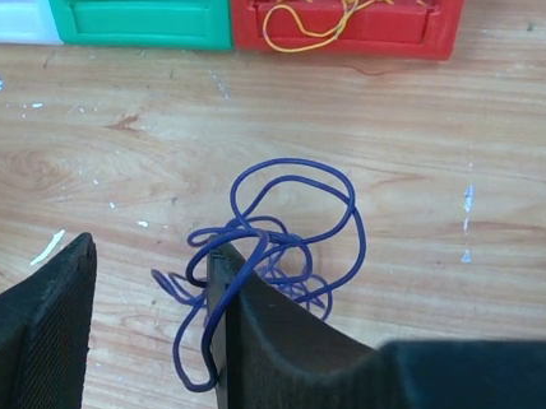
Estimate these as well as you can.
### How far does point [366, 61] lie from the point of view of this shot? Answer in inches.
~13.5 inches

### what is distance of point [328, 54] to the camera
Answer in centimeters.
~34.8 centimeters

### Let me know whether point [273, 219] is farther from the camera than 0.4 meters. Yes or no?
no

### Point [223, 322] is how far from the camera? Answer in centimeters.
~11.0 centimeters

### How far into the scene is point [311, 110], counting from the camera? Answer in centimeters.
~34.5 centimeters

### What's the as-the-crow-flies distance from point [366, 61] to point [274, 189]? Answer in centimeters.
~9.5 centimeters

